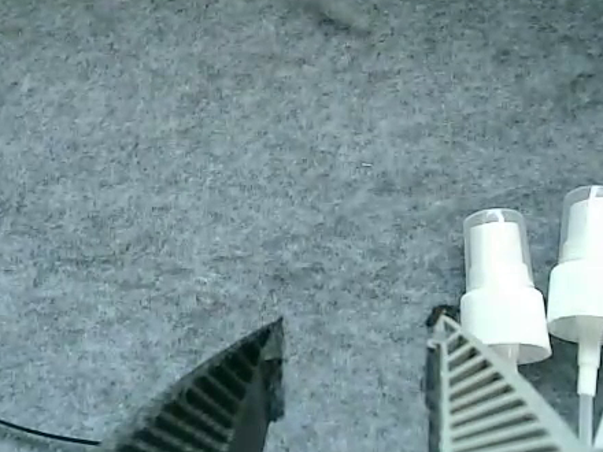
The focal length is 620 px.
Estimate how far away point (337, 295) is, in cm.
19.3
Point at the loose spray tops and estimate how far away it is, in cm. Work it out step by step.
Position in the image: (503, 284)
Edges: (463, 296), (533, 282)
Size in pixels = sqrt((533 - 463)**2 + (296 - 282)**2) = 71 px
Actual size ~ 1.9 cm
Distance from the camera = focal length * actual size / size in pixels = 620 * 1.9 / 71 = 16.6 cm
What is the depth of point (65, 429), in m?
0.192
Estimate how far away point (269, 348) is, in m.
0.124
